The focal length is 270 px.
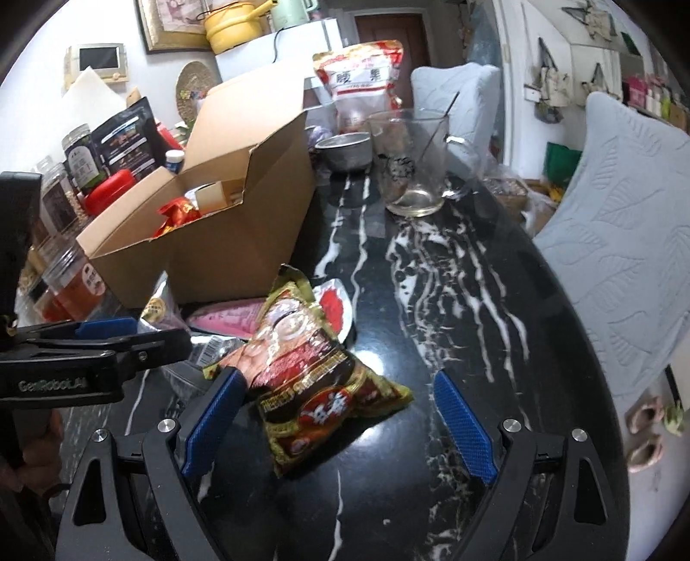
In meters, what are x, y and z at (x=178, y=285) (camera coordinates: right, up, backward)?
(-0.154, 0.009, -0.221)

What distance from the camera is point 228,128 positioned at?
359 mm

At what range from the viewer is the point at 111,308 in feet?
0.919

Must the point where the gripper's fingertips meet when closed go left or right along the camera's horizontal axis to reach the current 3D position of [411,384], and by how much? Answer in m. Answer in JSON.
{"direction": "right", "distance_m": 0.042}

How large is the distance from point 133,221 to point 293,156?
24.1 centimetres

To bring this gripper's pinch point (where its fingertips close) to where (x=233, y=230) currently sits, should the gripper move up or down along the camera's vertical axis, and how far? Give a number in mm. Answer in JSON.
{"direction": "up", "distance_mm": 83}

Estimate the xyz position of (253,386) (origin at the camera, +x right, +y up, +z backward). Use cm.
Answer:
(-4.2, -4.5, -12.0)

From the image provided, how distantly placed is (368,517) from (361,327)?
0.409 ft

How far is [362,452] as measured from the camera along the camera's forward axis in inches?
4.92

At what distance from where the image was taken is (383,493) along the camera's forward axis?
10.6 cm

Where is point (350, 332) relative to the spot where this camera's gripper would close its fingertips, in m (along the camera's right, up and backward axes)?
(0.007, 0.010, -0.055)

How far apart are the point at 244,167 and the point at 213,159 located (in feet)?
0.190

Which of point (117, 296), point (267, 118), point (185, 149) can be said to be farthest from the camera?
point (185, 149)

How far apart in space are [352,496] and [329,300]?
0.132 meters

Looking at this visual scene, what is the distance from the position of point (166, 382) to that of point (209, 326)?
6.3cm

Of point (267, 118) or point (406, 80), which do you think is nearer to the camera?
point (267, 118)

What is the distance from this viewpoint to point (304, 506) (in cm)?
10.7

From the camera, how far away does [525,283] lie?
7.16 inches

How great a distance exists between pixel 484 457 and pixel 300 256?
23.2 centimetres

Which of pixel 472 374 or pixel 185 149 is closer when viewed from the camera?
pixel 472 374

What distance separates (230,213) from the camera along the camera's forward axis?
168 millimetres

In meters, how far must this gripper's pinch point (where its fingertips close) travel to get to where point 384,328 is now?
0.062

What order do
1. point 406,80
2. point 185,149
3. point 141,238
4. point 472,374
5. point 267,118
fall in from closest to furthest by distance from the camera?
point 472,374 → point 141,238 → point 267,118 → point 185,149 → point 406,80

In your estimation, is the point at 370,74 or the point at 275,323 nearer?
the point at 275,323

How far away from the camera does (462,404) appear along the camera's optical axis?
0.272 feet

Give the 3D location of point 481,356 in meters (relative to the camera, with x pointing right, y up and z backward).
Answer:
(0.090, -0.039, -0.150)

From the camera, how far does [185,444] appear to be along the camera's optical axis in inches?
2.47
